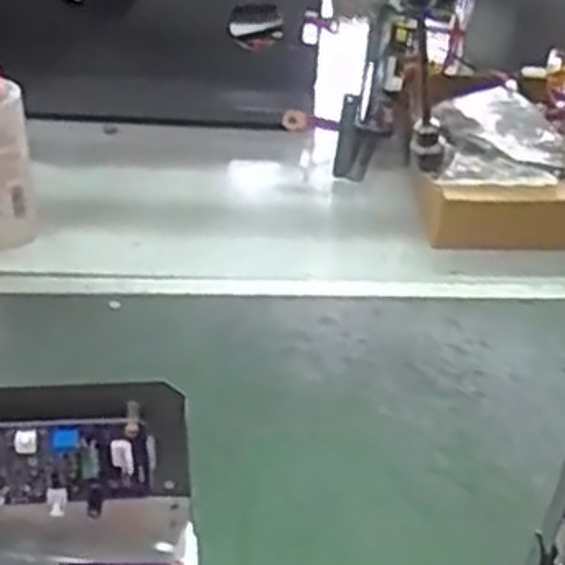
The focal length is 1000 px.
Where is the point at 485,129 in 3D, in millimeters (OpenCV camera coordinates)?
(177, -133, 888)

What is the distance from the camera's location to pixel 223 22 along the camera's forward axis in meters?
1.03

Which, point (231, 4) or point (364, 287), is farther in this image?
point (231, 4)

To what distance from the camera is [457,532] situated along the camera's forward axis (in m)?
0.59

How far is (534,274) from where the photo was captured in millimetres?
824

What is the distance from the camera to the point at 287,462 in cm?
64.7

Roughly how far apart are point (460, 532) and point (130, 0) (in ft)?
2.11

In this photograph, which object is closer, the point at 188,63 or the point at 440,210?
the point at 440,210

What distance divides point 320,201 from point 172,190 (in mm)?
139

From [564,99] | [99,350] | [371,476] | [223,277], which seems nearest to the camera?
[371,476]

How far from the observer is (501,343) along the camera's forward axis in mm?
747

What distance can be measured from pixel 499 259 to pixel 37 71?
490 millimetres

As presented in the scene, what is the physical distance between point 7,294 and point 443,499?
38.7 centimetres

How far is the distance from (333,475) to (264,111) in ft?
1.75

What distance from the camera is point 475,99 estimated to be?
90.9cm

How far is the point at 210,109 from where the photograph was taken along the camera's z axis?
3.493 ft

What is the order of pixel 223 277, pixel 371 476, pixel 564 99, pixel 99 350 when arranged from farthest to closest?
1. pixel 564 99
2. pixel 223 277
3. pixel 99 350
4. pixel 371 476

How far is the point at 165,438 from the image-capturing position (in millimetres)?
427

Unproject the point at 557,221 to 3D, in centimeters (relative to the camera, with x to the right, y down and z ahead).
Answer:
(22.8, -5.0, 83.7)

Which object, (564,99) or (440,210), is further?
(564,99)

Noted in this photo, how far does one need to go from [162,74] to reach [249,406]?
0.47 m

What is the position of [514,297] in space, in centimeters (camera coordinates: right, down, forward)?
(18.5, 1.2, 79.7)

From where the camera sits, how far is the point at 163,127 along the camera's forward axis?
104.0 centimetres
